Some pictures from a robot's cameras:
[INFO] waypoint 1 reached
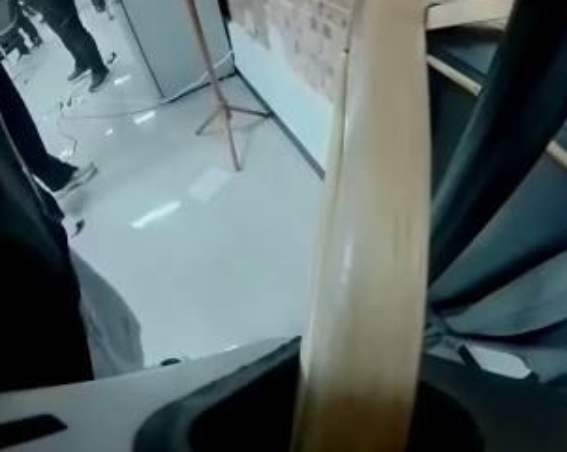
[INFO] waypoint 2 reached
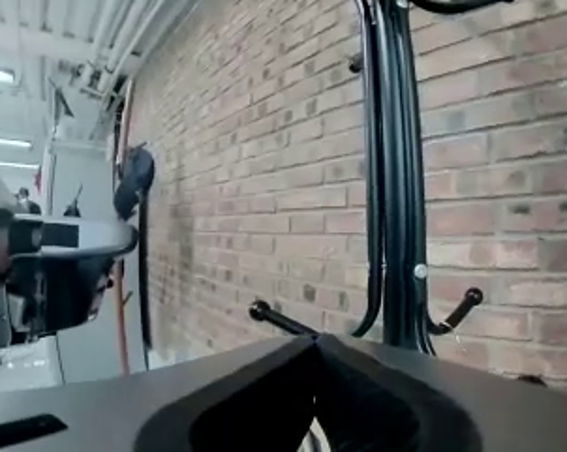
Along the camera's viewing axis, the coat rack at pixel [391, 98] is 215 mm out.
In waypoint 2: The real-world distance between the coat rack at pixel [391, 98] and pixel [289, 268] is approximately 581 mm.
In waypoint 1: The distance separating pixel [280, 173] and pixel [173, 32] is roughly 1006 mm.
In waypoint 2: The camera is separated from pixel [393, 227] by 217 mm.
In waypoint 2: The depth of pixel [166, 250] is 1442 mm.
